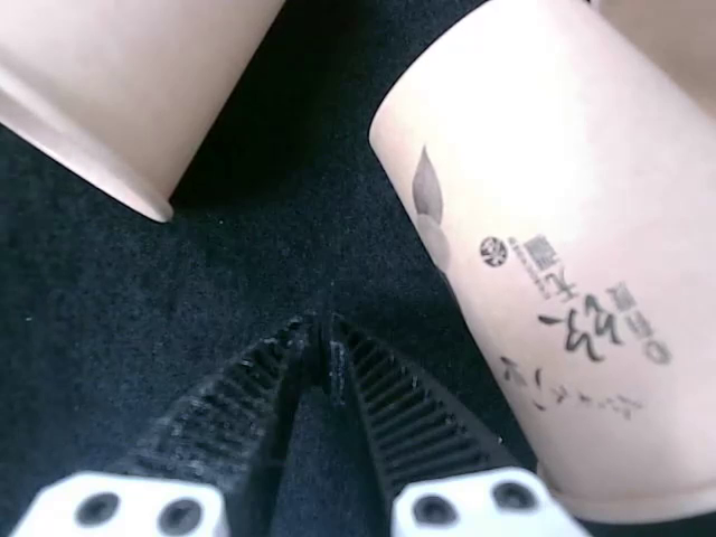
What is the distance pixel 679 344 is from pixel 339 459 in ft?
0.34

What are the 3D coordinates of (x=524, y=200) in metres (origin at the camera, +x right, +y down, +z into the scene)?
(0.031, -0.011, 0.093)

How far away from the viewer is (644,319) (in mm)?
82

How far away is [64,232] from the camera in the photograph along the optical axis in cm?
15.6

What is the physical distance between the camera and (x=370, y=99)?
0.16m

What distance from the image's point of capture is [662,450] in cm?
8.1

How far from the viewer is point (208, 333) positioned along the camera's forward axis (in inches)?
6.05

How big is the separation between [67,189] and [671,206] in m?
0.16

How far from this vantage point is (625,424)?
0.09 m

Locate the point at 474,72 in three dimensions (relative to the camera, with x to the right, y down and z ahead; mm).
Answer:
(23, -36, 97)

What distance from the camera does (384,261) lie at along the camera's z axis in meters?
0.16

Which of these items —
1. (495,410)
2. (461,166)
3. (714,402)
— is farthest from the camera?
(495,410)

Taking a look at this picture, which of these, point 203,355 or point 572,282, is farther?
point 203,355

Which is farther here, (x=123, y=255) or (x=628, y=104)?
(x=123, y=255)

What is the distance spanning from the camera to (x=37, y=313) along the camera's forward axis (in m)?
0.15

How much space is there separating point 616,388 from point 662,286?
0.02 m

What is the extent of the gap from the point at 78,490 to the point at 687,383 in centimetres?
9.4

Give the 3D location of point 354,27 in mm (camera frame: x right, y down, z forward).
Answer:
(1, -75, 163)

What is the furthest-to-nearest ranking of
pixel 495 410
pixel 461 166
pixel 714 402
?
1. pixel 495 410
2. pixel 461 166
3. pixel 714 402

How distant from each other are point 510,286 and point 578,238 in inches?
0.59

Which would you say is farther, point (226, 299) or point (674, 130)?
point (226, 299)

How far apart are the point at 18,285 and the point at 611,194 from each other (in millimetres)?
161

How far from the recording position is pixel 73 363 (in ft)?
0.50
